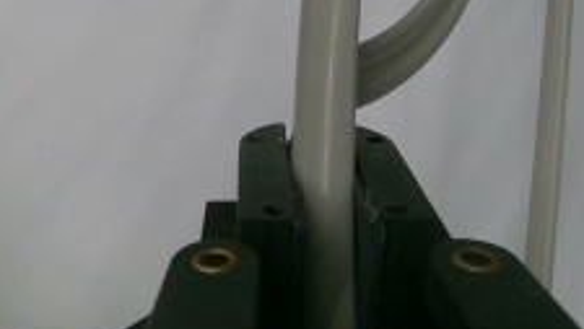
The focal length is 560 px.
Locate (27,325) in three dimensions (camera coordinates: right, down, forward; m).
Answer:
(-0.117, 0.071, 0.242)

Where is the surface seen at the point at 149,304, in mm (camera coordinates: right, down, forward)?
(-59, 57, 229)

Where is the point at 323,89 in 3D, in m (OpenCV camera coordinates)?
(0.005, -0.012, 0.092)

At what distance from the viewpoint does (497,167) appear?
0.693 feet

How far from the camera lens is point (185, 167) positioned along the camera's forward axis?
0.251 metres

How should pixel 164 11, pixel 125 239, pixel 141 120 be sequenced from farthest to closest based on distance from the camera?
pixel 164 11 → pixel 141 120 → pixel 125 239

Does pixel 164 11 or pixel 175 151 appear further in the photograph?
pixel 164 11

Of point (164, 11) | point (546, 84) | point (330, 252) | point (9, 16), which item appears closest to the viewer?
point (330, 252)

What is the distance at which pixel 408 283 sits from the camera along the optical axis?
8.1 centimetres

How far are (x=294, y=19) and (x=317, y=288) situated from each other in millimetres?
200

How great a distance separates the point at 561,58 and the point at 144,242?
184 mm

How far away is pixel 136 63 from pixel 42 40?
0.073 metres

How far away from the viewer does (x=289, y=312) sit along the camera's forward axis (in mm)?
80

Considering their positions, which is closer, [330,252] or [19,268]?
[330,252]

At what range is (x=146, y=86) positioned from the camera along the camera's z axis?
0.907 ft

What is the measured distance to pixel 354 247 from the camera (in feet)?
0.290

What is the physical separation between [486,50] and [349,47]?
156 mm

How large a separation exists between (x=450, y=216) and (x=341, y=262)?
0.132 metres

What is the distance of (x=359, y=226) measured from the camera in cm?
8.8

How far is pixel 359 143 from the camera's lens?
0.351 feet

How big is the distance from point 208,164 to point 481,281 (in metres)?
0.187

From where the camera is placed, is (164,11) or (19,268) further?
(164,11)

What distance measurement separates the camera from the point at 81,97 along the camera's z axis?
28.6cm
